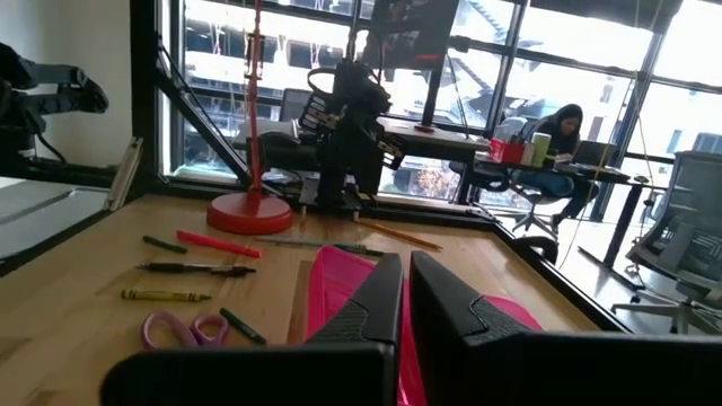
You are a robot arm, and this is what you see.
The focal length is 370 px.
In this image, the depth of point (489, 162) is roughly 240 cm.
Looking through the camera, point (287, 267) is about 51 cm away.
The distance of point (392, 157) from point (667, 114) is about 407 cm.
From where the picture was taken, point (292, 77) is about 322 cm away.
